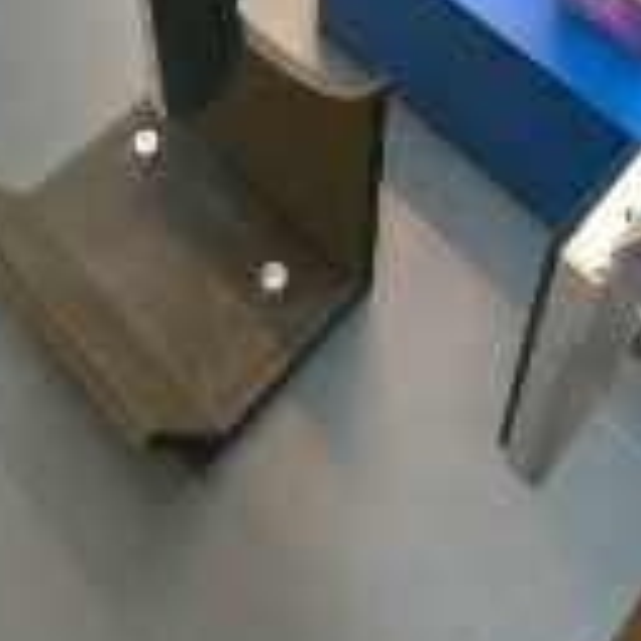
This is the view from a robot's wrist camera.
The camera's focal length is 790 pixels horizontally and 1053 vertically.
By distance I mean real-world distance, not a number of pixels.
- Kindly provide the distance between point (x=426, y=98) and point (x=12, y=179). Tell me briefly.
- ~17.7 centimeters
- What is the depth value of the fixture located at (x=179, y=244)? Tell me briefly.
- That's 30.7 centimeters.
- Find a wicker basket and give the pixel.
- I can't spot any wicker basket.
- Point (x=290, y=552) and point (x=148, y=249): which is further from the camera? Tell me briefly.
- Point (x=148, y=249) is further.
